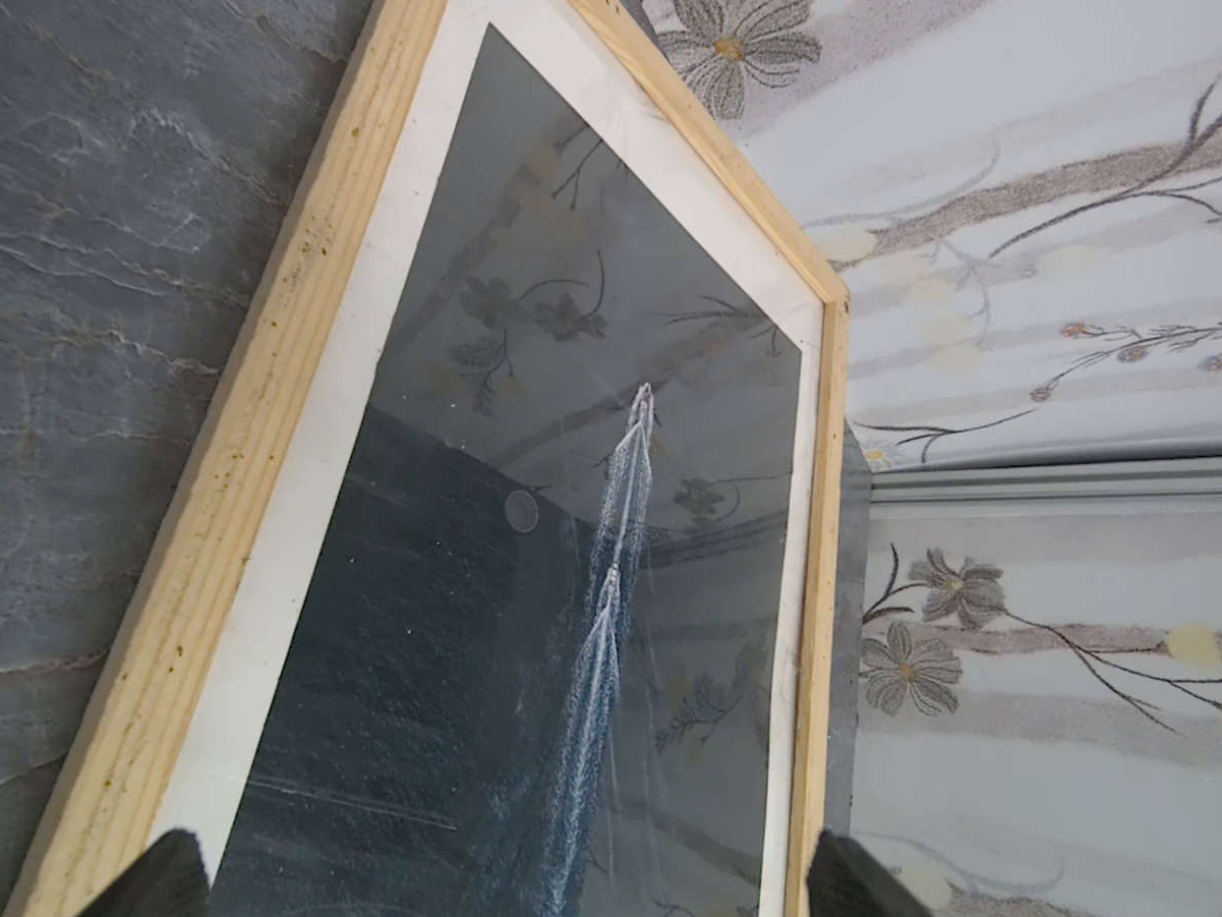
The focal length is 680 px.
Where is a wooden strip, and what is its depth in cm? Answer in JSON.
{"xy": [95, 829], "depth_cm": 16.2}
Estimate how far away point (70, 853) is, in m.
0.159
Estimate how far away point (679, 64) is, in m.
0.479
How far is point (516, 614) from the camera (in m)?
0.250
